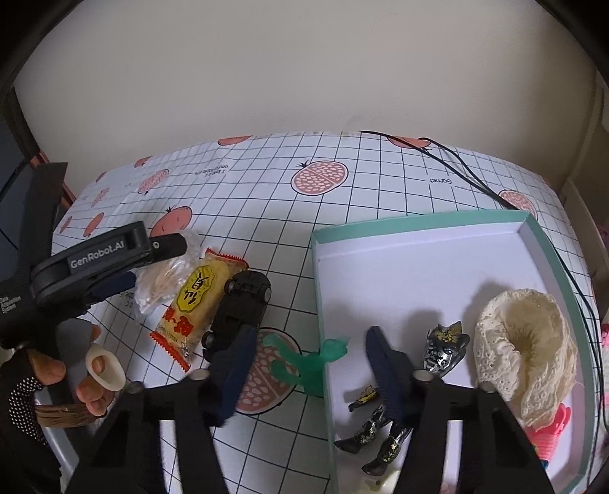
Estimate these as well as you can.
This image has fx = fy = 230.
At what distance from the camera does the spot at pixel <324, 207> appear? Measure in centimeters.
23.3 centimetres
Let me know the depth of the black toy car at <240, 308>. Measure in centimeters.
15.8 centimetres
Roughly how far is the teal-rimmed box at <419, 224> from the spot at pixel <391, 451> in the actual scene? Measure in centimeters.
16.7 centimetres
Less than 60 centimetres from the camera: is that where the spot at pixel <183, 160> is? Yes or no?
yes
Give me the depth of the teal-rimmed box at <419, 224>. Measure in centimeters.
17.6 centimetres
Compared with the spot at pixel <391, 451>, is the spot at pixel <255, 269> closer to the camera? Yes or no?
no
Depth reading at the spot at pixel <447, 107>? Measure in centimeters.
25.4 centimetres
